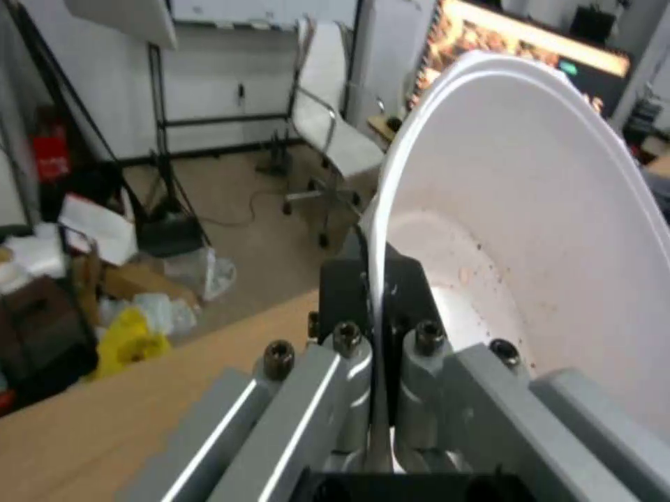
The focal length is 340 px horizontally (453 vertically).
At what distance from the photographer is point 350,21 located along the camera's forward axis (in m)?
3.02

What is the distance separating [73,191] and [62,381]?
1.54 metres

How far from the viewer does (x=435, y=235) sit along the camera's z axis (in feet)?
0.76

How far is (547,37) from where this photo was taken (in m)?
1.14

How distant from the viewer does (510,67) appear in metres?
0.18

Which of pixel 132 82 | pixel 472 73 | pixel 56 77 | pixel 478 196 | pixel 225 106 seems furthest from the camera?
pixel 225 106

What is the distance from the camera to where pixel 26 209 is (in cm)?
136.7

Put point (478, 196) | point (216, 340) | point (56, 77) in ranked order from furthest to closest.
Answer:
point (56, 77)
point (216, 340)
point (478, 196)

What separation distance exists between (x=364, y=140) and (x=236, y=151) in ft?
3.96

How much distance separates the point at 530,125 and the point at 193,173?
2.81 metres

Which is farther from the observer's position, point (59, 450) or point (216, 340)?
point (216, 340)

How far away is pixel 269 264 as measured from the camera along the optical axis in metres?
2.17

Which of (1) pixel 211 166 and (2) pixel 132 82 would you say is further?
(1) pixel 211 166

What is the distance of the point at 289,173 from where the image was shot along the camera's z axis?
3.00 m

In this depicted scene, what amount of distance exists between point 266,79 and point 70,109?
4.711 feet

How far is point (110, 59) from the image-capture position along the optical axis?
220.4cm

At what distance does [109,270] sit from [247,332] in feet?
4.00

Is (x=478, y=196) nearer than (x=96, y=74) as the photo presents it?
Yes

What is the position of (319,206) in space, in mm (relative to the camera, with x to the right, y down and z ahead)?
(-122, -276, 2743)

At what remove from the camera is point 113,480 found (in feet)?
1.47

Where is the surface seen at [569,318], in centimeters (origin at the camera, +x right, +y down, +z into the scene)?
(16.0, 3.4, 22.9)

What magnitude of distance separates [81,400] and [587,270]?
0.65 m

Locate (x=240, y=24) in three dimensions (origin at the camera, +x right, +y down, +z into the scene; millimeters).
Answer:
(-670, -1221, 2403)
